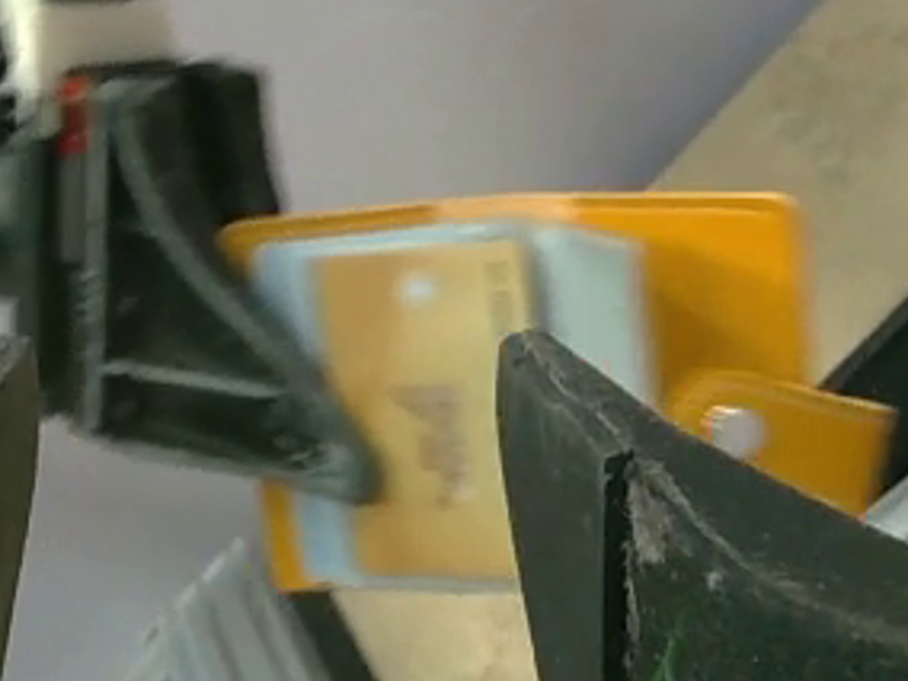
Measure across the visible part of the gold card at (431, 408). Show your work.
Real size ≈ 8.4 cm
Endpoints: (422, 248), (442, 577)
Apparent size = √((442 − 422)² + (577 − 248)²) = 330 px
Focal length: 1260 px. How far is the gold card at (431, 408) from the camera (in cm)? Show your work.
Distance from the camera = focal length × real size ÷ apparent size = 1260 × 8.4 ÷ 330 = 32.1 cm
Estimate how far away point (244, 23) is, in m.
0.71
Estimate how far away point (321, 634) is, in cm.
75.8
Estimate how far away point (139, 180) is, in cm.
32.2
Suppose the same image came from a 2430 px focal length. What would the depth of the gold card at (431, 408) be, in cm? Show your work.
Distance from the camera = focal length × real size ÷ apparent size = 2430 × 8.4 ÷ 330 = 61.9 cm
